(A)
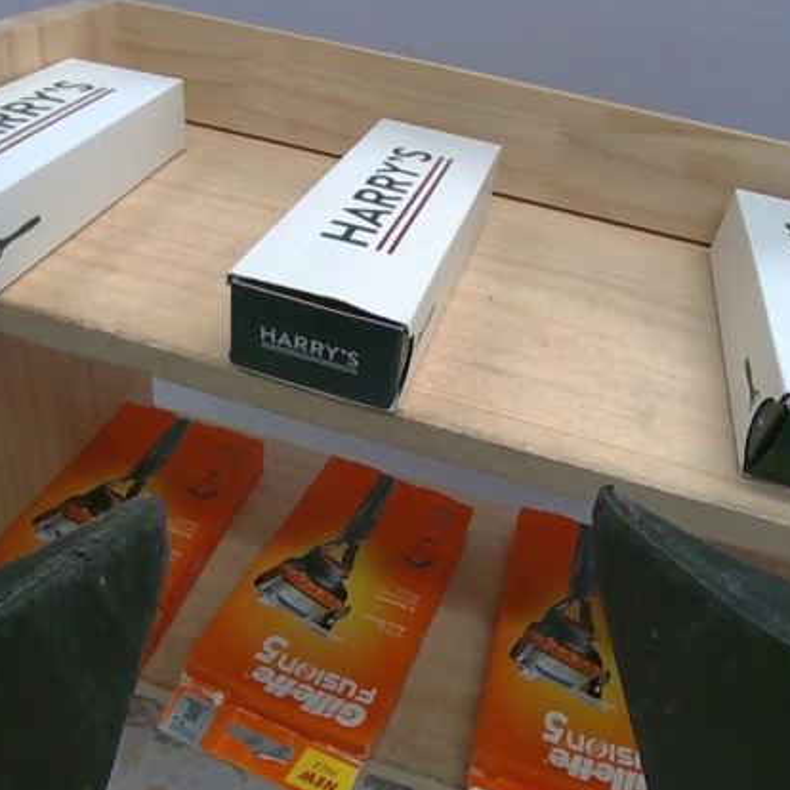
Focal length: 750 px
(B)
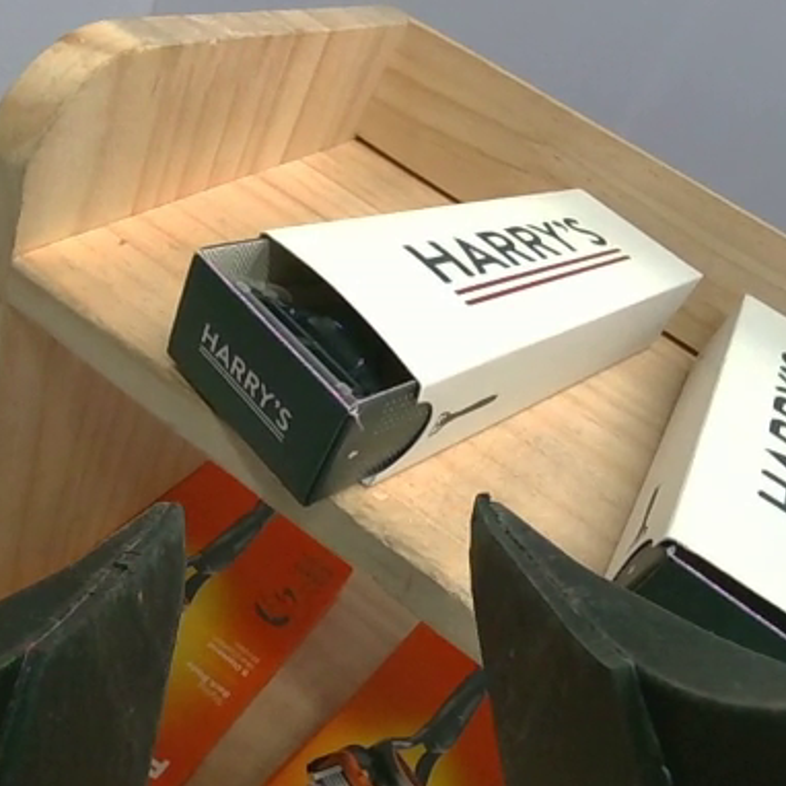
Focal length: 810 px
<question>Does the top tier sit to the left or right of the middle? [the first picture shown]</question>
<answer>Right</answer>
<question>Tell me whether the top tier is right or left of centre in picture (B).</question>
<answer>Left</answer>
